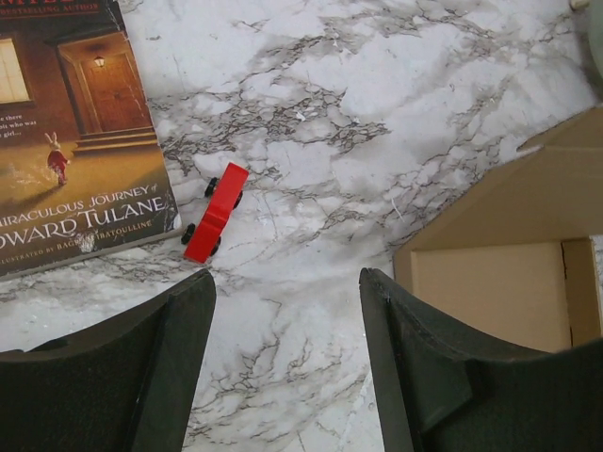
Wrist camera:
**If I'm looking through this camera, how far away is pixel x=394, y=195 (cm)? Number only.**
34.3

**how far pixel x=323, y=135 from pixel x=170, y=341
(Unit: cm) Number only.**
25.8

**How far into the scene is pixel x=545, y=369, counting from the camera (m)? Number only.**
0.042

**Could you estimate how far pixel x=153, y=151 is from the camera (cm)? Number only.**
24.6

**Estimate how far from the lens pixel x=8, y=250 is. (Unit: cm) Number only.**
21.5

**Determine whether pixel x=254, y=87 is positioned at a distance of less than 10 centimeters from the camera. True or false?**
False.

